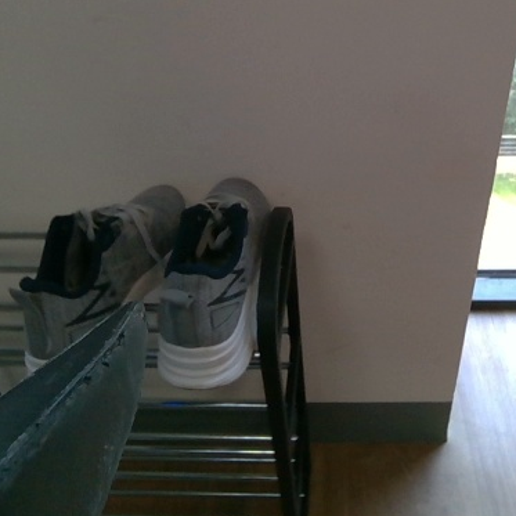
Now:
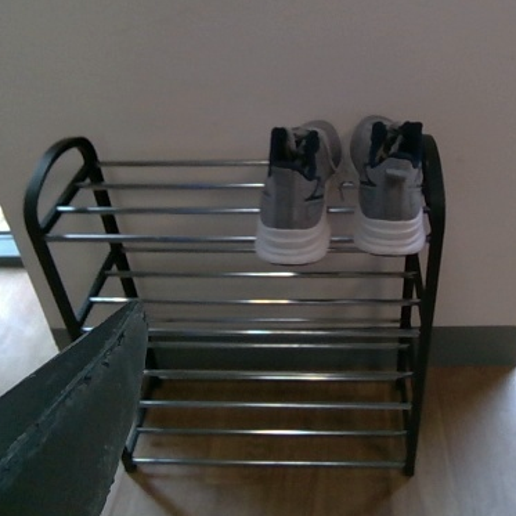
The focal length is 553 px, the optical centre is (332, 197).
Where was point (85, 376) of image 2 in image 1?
on the gripper
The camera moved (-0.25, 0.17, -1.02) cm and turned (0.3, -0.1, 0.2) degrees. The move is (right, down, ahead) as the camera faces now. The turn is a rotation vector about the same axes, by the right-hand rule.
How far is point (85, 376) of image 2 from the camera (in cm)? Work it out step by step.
In image 1: it moves with the camera, so can't triangulate
Depth by eye: about 7.8 cm
